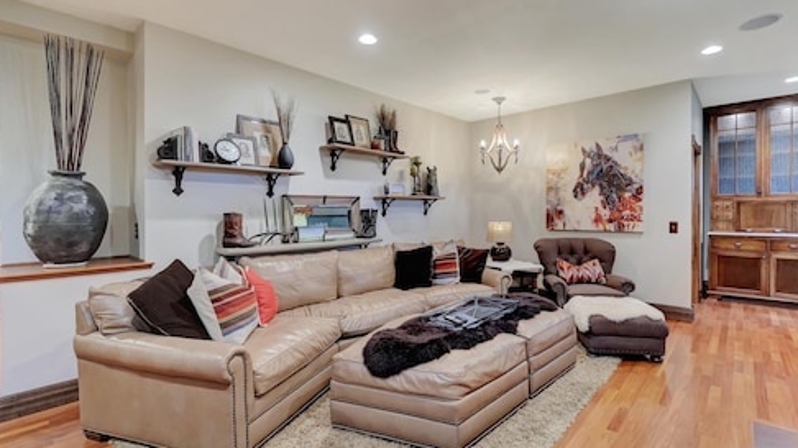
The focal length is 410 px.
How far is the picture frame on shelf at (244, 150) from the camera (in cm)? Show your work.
Endpoints: (235, 132), (248, 165)
Actual size ~ 29.8 cm
Apparent size = sqrt((248 - 235)**2 + (165 - 132)**2) = 35 px
Distance = focal length * actual size / apparent size = 410 * 29.8 / 35 = 349.1 cm
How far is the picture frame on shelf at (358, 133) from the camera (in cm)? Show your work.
Endpoints: (357, 116), (361, 148)
Actual size ~ 35.0 cm
Apparent size = sqrt((361 - 357)**2 + (148 - 116)**2) = 32 px
Distance = focal length * actual size / apparent size = 410 * 35.0 / 32 = 448.4 cm
